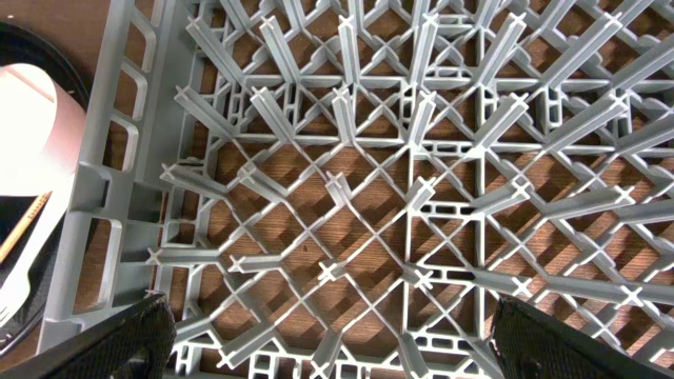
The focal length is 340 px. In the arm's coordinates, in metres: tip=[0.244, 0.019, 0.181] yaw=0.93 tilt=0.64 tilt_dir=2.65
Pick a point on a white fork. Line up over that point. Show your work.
White fork: at (15, 291)
Spot straight below the gripper: (359, 279)
Error right in the image ≈ -0.307 m
Error up in the image ≈ -0.015 m
Image right, in the arm's axes = (cos(yaw), sin(yaw)) = (cos(0.93), sin(0.93)) = (0.598, 0.802)
Image up, in the arm's axes = (-sin(yaw), cos(yaw)) = (-0.802, 0.598)
Move = error right * image right + error up * image up = -0.307 * (0.598, 0.802) + (-0.015) * (-0.802, 0.598) = (-0.172, -0.255) m
New position = tip + move = (0.244, 0.019) + (-0.172, -0.255) = (0.072, -0.236) m
Length of the move = sqrt((-0.172)^2 + (-0.255)^2) = 0.308 m
Already lined up (within 0.02 m)? 0.308 >= 0.02, so no
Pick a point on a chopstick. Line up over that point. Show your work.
Chopstick: at (22, 225)
Spot straight below the gripper: (359, 279)
Error right in the image ≈ -0.314 m
Error up in the image ≈ 0.044 m
Image right, in the arm's axes = (cos(yaw), sin(yaw)) = (cos(0.93), sin(0.93)) = (0.598, 0.802)
Image up, in the arm's axes = (-sin(yaw), cos(yaw)) = (-0.802, 0.598)
Move = error right * image right + error up * image up = -0.314 * (0.598, 0.802) + 0.044 * (-0.802, 0.598) = (-0.223, -0.226) m
New position = tip + move = (0.244, 0.019) + (-0.223, -0.226) = (0.021, -0.207) m
Length of the move = sqrt((-0.223)^2 + (-0.226)^2) = 0.317 m
Already lined up (within 0.02 m)? 0.317 >= 0.02, so no
